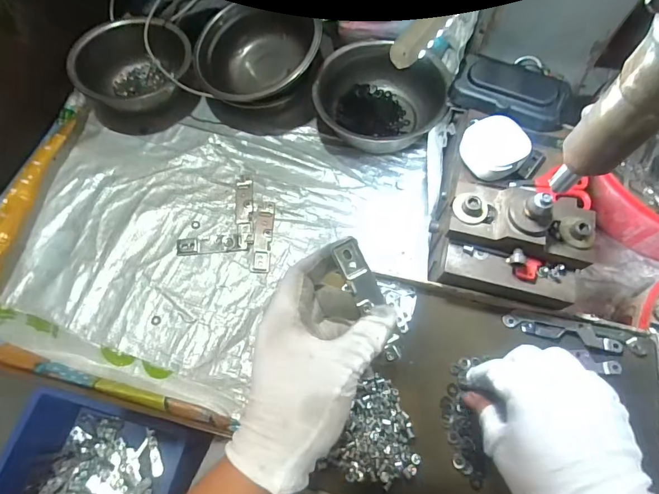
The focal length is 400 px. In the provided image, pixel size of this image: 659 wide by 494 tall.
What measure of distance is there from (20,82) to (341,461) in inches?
20.85

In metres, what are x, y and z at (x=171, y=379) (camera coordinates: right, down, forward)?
(-0.157, 0.131, 0.398)

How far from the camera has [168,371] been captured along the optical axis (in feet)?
1.327

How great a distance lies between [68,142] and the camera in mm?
511

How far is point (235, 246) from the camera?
1.522ft

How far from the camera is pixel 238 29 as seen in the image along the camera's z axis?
1.704 ft

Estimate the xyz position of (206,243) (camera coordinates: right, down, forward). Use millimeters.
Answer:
(-142, -4, 467)

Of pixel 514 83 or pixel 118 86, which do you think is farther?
pixel 118 86

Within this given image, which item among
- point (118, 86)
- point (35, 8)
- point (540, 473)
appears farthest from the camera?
point (118, 86)

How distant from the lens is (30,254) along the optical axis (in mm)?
457

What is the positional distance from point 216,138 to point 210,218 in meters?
0.111

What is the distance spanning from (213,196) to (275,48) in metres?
0.215

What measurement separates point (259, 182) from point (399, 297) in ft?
0.765

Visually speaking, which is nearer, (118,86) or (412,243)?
(412,243)

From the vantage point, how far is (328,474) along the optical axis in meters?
0.311

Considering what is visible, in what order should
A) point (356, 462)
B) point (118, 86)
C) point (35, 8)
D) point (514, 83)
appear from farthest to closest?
point (118, 86) > point (35, 8) > point (514, 83) > point (356, 462)

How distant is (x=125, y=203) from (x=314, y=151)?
237mm

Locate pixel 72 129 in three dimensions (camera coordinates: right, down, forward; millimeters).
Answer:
(-326, -149, 512)

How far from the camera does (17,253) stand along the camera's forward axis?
0.450 meters

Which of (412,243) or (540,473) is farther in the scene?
(412,243)

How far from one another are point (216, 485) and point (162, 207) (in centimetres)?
33.5

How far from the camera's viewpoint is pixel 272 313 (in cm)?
25.8

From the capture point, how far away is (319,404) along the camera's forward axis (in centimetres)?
22.7
